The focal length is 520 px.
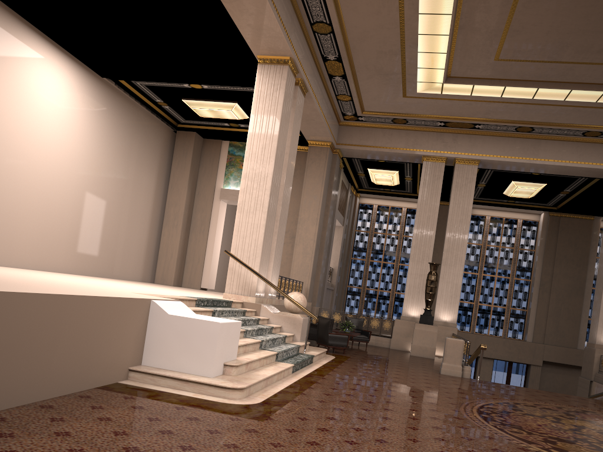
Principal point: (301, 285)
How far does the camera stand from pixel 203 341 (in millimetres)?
6203

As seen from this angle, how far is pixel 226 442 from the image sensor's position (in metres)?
4.21

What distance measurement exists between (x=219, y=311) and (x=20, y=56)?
7503mm

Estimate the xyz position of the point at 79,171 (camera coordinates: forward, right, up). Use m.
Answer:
(13.63, -5.84, 3.00)

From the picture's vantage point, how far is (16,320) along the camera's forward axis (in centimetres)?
424

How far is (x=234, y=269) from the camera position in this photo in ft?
37.0

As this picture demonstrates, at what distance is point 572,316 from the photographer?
863 inches

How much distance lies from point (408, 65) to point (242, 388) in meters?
10.2

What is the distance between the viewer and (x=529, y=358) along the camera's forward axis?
21.9 metres

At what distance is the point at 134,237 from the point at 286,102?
7.65 m

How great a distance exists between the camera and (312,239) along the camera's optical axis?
16.8 m

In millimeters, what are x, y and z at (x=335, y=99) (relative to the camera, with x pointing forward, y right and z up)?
(15533, 1014, 5565)

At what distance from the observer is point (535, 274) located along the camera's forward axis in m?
22.4

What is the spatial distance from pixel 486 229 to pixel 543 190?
403 centimetres

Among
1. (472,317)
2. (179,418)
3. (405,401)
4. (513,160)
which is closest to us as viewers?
(179,418)

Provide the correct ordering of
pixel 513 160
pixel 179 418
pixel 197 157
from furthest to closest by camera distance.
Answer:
pixel 197 157, pixel 513 160, pixel 179 418

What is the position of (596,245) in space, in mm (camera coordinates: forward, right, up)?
(21936, 12487, 1684)

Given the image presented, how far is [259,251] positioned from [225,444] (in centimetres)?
732

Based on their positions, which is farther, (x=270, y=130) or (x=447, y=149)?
(x=447, y=149)

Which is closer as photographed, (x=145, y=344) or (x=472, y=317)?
(x=145, y=344)

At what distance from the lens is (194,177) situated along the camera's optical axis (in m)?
18.3

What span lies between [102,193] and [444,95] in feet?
32.7

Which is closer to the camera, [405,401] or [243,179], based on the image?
[405,401]
